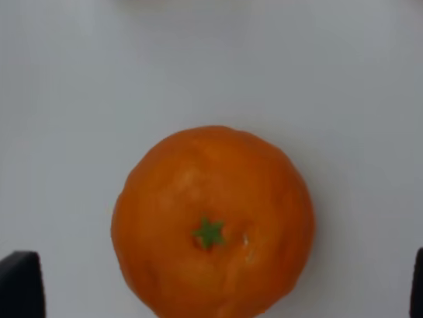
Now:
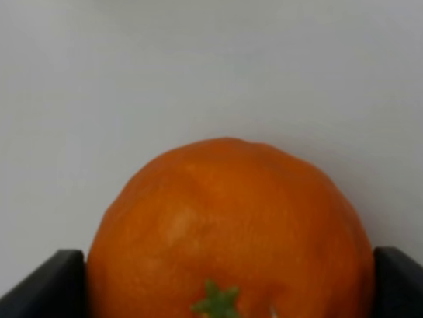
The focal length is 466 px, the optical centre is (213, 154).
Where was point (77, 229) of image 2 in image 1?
[100, 194]
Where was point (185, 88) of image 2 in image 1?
[191, 92]
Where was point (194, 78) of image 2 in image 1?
[198, 85]
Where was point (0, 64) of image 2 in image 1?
[47, 64]
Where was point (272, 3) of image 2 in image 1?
[258, 35]
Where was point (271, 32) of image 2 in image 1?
[256, 55]
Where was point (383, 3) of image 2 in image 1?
[336, 41]
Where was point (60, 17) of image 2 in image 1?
[98, 32]
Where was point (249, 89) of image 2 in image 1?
[238, 95]
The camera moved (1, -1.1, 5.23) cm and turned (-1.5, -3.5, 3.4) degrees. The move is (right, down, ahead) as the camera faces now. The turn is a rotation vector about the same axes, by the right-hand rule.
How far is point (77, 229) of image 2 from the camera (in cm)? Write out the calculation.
Match in image 1: (100, 194)
Lens distortion: small
Without the rotation = (100, 194) rotated by (1.5, 3.5, -3.4) degrees = (132, 187)
Parallax in x = 132 - 77 = 55 px
Pixels from centre = 132 - 213 = -81 px
Depth = (focal length * move right - pixels from centre * move ahead) / parallax = (466 * 1 - (-81) * 5.23) / 55 = (466 - (-423.63)) / 55 = 889.63 / 55 = 16.2 cm
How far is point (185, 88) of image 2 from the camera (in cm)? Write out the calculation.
Match in image 1: (191, 92)
Lens distortion: small
Without the rotation = (191, 92) rotated by (1.5, 3.5, -3.4) degrees = (215, 80)
Parallax in x = 215 - 185 = 30 px
Pixels from centre = 215 - 213 = 2 px
Depth = (focal length * move right - pixels from centre * move ahead) / parallax = (466 * 1 - 2 * 5.23) / 30 = (466 - 10.46) / 30 = 455.54 / 30 = 15.2 cm
